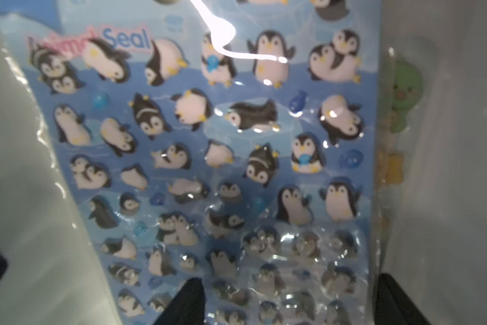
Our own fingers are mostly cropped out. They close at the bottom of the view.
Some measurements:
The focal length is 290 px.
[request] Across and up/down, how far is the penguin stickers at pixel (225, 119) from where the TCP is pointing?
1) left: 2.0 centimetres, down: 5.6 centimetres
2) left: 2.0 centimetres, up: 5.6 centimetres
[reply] 2
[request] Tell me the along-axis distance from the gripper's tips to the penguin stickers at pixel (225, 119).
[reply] 0.9 centimetres
